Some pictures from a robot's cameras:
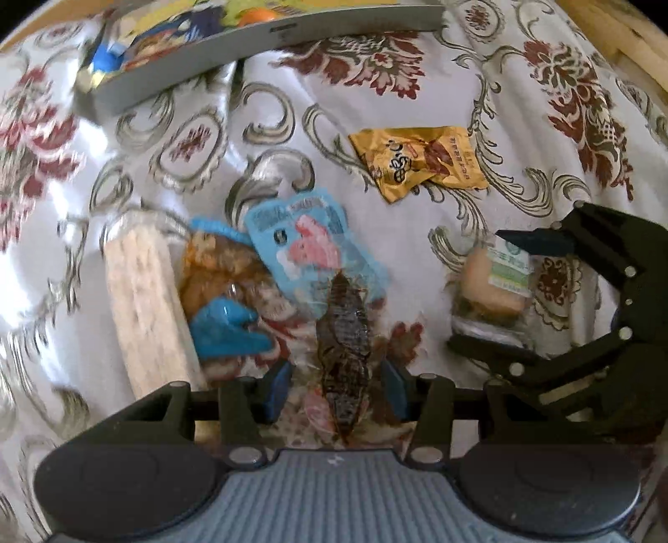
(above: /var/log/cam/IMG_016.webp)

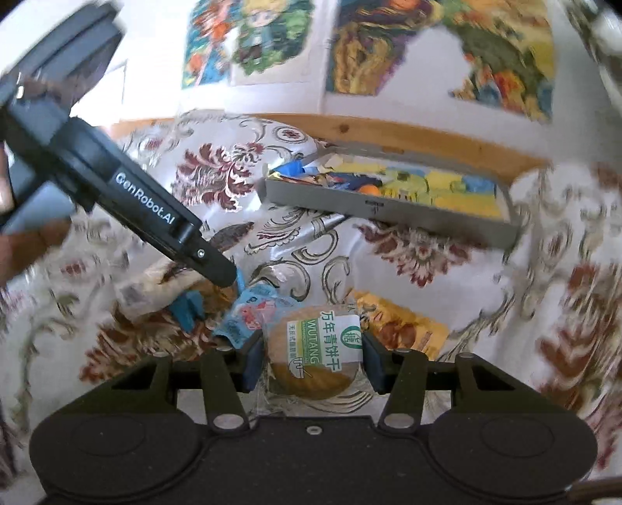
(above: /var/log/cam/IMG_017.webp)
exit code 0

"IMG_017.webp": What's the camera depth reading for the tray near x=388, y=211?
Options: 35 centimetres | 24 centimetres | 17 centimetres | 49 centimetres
35 centimetres
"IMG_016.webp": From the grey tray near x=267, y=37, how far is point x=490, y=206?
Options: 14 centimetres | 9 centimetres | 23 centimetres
23 centimetres
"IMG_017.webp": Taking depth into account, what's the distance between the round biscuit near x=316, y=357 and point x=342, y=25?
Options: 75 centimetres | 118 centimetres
75 centimetres
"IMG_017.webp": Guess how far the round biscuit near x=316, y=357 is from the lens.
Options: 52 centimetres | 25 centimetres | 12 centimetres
12 centimetres
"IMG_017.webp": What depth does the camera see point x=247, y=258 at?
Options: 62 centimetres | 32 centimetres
32 centimetres
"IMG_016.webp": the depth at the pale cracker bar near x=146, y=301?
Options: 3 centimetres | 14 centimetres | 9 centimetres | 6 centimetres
14 centimetres
